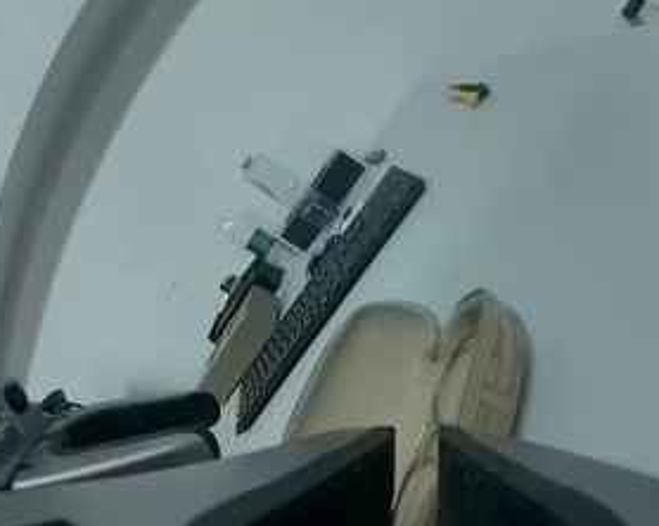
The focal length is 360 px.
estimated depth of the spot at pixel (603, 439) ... 10.5 cm
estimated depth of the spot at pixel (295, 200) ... 72.3 cm
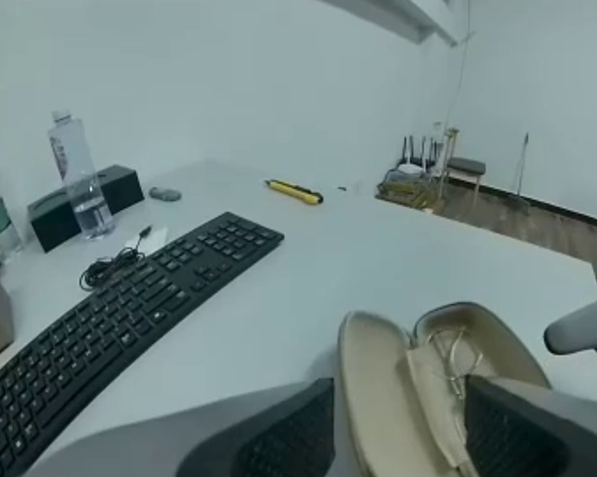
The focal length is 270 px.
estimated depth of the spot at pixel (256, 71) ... 86.3 cm
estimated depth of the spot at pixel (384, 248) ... 36.4 cm
